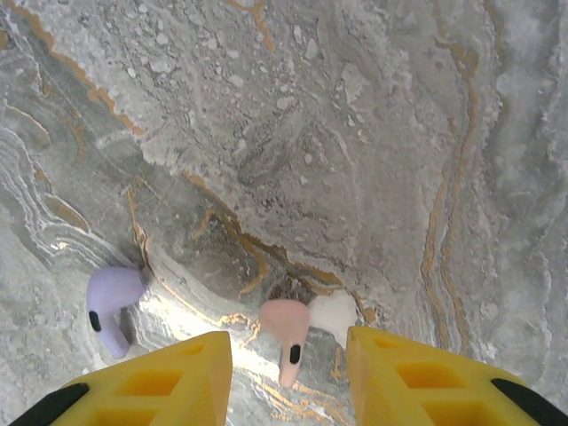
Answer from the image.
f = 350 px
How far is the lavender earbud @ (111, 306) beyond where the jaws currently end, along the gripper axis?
approx. 1.4 cm
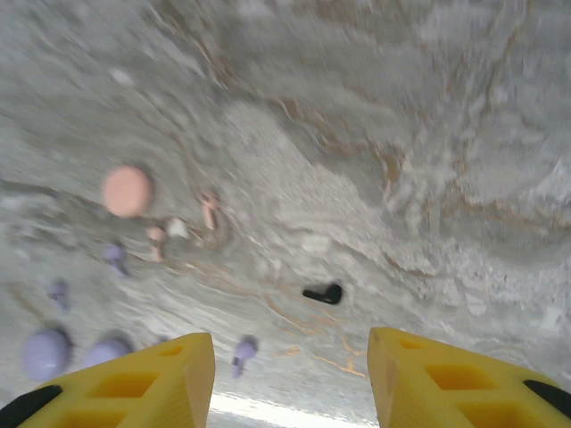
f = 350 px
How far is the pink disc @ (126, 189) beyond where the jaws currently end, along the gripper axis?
approx. 23.7 cm
